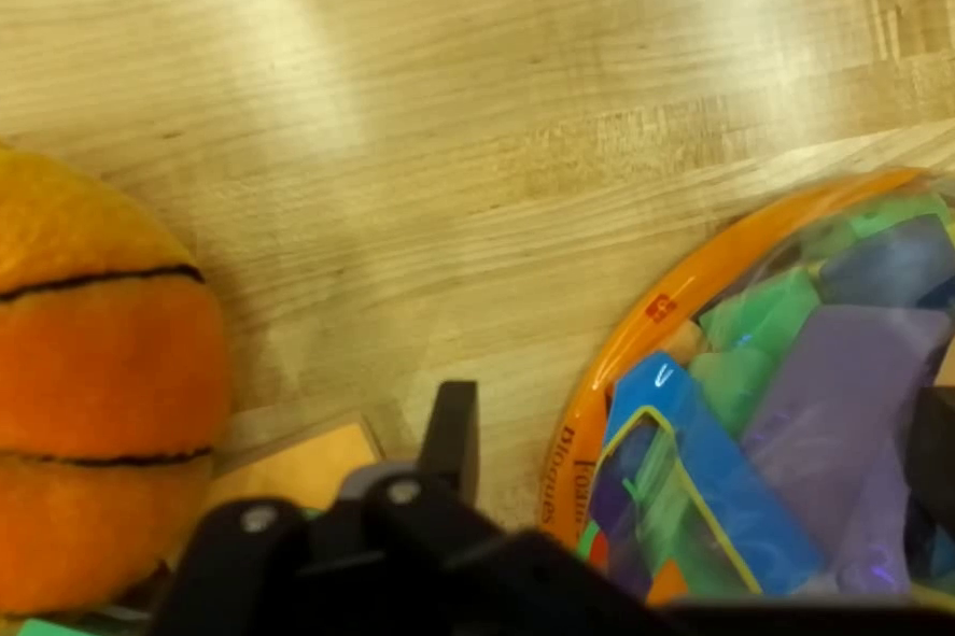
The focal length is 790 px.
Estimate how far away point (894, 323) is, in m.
0.205
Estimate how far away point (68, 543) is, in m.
0.187
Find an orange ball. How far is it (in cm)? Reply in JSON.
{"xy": [45, 361], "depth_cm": 17.9}
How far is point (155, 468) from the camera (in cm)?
20.5
